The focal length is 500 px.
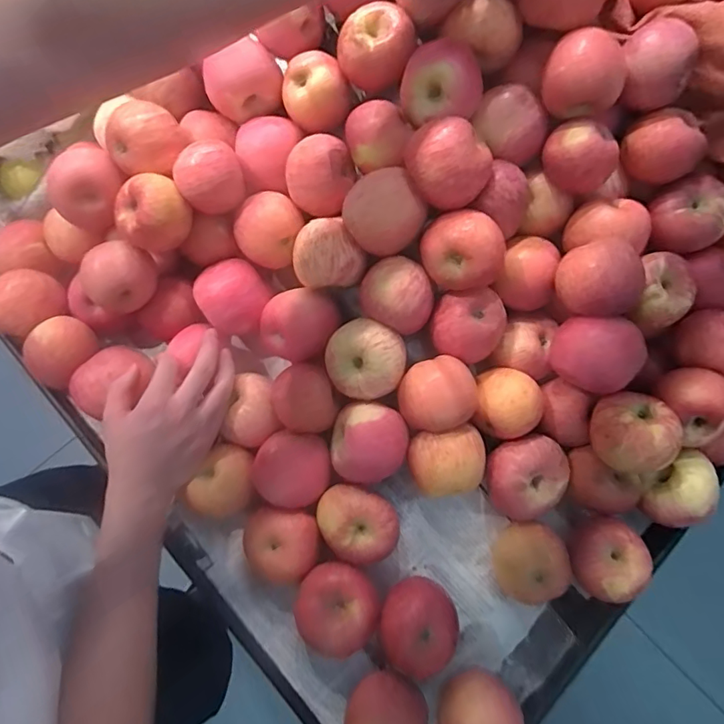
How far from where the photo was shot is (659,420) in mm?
454

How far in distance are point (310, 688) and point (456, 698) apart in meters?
0.136

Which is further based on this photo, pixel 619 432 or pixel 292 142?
pixel 292 142

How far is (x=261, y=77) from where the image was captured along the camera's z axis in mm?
503

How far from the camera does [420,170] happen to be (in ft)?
1.433

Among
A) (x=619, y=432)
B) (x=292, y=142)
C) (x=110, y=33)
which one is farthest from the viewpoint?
(x=292, y=142)

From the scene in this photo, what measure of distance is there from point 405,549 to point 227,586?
0.183 m

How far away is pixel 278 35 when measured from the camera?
487 mm

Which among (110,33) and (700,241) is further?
(700,241)

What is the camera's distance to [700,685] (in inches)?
55.43

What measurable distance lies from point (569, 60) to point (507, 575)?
47.6 cm

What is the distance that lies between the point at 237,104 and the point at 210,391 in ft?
0.968

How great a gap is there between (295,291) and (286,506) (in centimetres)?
21.5

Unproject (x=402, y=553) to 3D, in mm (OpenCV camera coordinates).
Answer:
(41, 195, 520)

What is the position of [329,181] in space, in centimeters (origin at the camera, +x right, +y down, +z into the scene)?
(-3.1, -17.5, 47.8)

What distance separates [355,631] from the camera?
450 millimetres

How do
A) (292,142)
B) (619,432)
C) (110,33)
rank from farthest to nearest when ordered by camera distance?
(292,142), (619,432), (110,33)

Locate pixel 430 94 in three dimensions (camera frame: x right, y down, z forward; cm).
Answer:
(6.4, -25.2, 46.4)

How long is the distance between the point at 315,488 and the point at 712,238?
470mm

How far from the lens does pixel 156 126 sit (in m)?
0.479

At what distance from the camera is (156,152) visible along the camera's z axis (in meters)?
0.485

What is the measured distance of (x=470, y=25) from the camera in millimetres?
466

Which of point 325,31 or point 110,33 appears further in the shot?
point 325,31
